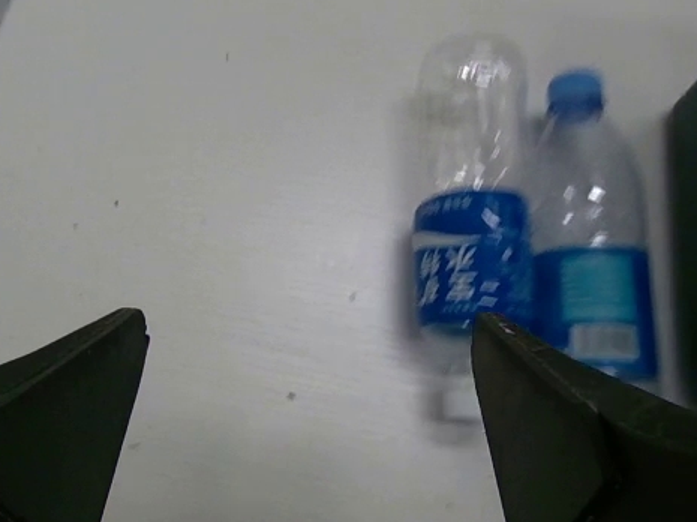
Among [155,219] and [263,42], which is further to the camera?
[263,42]

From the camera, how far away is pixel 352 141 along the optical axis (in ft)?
1.208

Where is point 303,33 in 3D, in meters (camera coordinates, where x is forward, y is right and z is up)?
(0.388, -0.030, 0.151)

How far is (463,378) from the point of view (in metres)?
0.296

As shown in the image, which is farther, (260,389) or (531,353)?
(260,389)

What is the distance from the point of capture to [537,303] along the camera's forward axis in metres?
0.304

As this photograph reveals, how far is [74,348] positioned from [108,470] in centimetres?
3.2

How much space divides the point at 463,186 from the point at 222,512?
214 mm

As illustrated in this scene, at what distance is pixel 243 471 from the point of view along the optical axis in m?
0.308

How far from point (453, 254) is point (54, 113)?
0.848ft

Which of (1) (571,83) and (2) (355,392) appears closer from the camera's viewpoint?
(2) (355,392)

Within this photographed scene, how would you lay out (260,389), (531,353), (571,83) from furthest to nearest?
(571,83) > (260,389) > (531,353)

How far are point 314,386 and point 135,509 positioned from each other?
0.111m

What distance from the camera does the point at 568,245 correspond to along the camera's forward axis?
0.308 metres

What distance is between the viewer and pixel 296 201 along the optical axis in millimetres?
353

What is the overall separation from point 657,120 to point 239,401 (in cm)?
32.3

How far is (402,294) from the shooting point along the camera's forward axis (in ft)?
1.125

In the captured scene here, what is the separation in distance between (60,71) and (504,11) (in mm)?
300

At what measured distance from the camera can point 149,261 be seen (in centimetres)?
33.5

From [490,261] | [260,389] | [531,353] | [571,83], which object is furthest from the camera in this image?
[571,83]

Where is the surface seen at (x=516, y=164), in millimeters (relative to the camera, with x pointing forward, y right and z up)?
(328, 93, 54)

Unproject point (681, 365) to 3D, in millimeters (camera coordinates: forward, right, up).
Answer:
(341, 190, -59)

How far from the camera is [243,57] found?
0.379 metres
